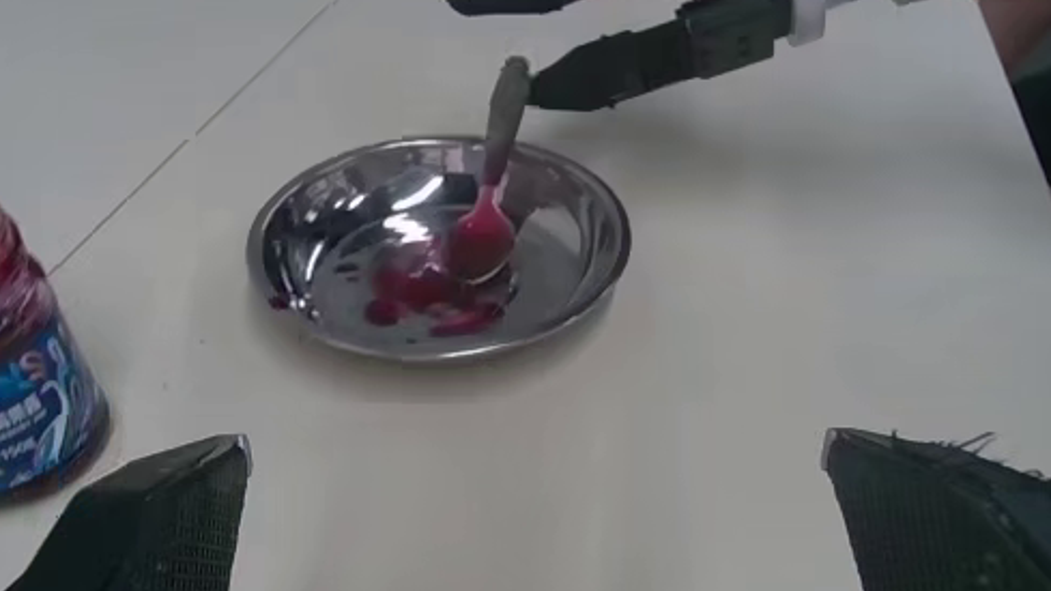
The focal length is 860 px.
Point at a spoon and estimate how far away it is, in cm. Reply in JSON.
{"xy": [482, 239], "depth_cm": 32.1}
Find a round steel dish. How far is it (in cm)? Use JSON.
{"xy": [364, 218], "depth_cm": 34.1}
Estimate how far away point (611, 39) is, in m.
0.32
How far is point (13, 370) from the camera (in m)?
0.22
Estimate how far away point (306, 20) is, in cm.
51.5
